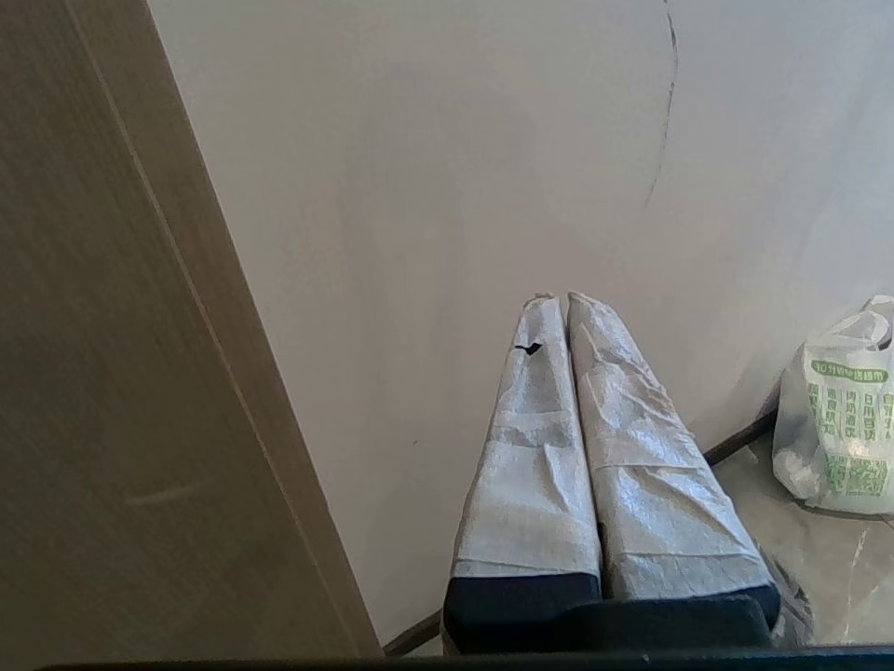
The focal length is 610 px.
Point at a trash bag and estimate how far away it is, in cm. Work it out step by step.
Position in the image: (854, 420)
Endpoints: (852, 314), (852, 513)
Span in pixels = 513 − 314 = 199 px
Actual span ≈ 33.3 cm
Distance from the camera = focal length × actual span / span in pixels = 610 × 33.3 / 199 = 102.1 cm
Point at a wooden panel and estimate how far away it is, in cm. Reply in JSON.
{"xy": [54, 372], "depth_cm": 17.9}
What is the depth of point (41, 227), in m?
0.156
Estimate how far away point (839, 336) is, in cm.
101.2
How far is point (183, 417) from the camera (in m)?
0.217
